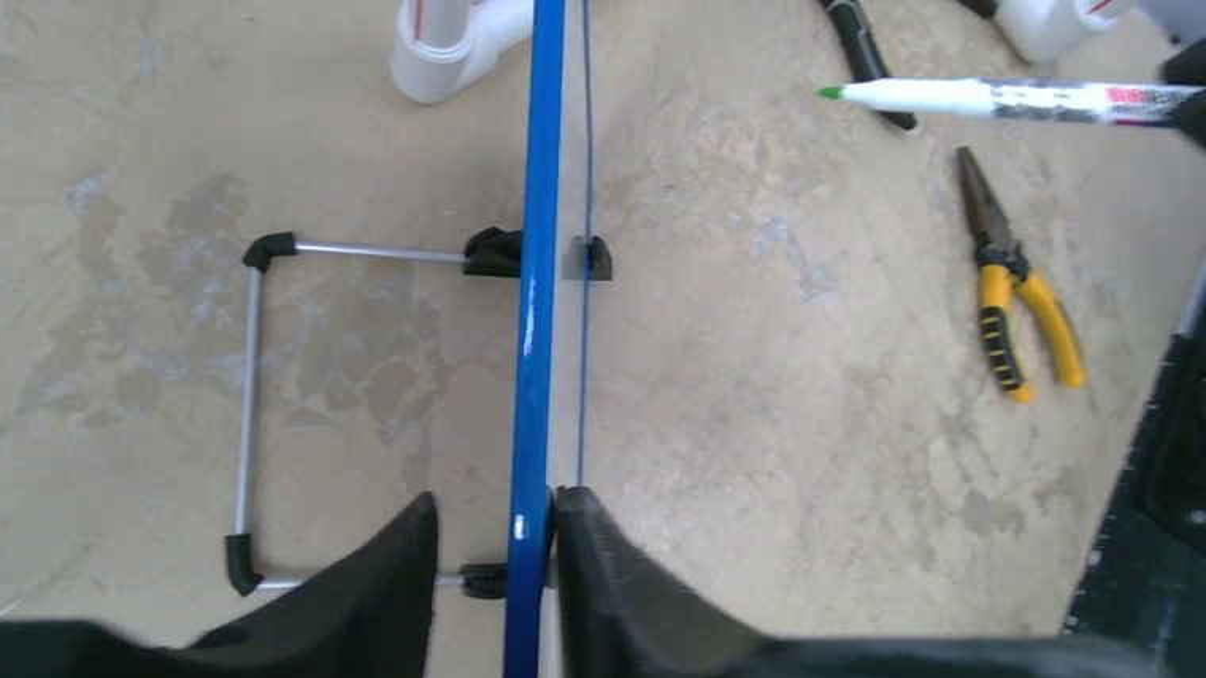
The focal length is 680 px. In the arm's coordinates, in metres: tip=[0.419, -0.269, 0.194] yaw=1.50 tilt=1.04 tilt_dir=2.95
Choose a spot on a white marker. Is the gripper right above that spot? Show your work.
White marker: pixel (994, 99)
Going straight down, the gripper lands at: (507, 498)
Error right in the picture ≈ 0.127 m
Error up in the picture ≈ 0.105 m
Picture right, in the arm's axes = (cos(yaw), sin(yaw)) = (cos(1.50), sin(1.50)) = (0.071, 0.997)
Picture up, in the arm's axes = (-sin(yaw), cos(yaw)) = (-0.997, 0.071)
Move = error right · picture right + error up · picture up = 0.127 · (0.071, 0.997) + 0.105 · (-0.997, 0.071) = (-0.096, 0.134) m
Goal = tip + move = (0.419, -0.269) + (-0.096, 0.134) = (0.323, -0.135) m
Distance to move = √((-0.096)² + 0.134²) = 0.165 m
Lined up (within 0.02 m)? 0.165 ≥ 0.02, so no
